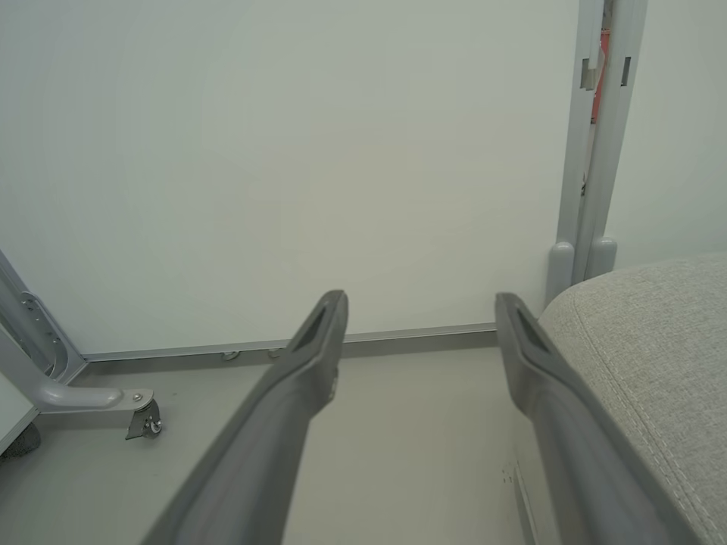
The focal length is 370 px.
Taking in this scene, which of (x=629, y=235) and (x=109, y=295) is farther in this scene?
(x=109, y=295)

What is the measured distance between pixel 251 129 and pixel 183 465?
0.52m

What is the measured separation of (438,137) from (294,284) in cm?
32.9

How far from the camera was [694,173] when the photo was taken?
0.47 metres

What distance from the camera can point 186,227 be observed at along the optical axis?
60.1cm

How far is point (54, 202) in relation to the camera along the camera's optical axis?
23.64 inches

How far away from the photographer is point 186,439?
0.65 meters

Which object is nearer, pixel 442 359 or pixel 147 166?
pixel 147 166

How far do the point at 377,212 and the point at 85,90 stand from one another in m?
0.41

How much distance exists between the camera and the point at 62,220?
0.62 m

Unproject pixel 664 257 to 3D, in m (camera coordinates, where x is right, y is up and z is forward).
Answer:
(0.482, 0.024, 0.538)

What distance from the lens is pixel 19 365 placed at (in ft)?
2.05

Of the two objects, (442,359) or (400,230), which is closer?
(400,230)

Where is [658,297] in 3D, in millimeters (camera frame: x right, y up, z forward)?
(226, -20, 258)

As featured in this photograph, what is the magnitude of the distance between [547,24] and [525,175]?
0.18m

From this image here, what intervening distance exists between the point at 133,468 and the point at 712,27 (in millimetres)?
1021

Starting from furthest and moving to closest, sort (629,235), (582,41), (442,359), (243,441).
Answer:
(442,359) → (629,235) → (582,41) → (243,441)

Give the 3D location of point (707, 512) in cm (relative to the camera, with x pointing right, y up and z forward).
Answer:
(16.4, -11.5, 15.3)

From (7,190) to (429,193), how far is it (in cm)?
63.4

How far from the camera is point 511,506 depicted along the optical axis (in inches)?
17.67

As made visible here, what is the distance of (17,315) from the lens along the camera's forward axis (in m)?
0.69

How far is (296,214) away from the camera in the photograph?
573mm

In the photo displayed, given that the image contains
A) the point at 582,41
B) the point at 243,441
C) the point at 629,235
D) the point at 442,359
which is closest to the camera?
the point at 243,441
